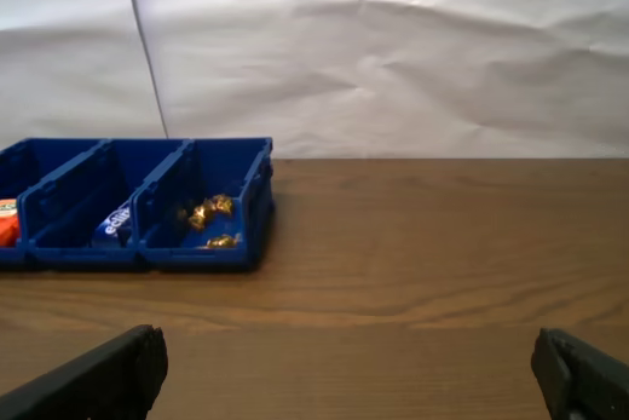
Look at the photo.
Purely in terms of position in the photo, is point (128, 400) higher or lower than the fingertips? lower
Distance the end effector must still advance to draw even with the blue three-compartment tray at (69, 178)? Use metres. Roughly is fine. about 0.28 metres
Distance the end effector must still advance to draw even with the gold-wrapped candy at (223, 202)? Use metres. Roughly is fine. about 0.35 metres
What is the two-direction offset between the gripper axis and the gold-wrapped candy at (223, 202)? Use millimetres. left: 164 millimetres / down: 146 millimetres
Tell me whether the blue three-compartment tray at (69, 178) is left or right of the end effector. left
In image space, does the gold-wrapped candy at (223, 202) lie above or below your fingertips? above
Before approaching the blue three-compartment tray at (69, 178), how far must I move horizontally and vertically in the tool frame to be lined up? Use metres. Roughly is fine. left: 0.29 metres / down: 0.08 metres
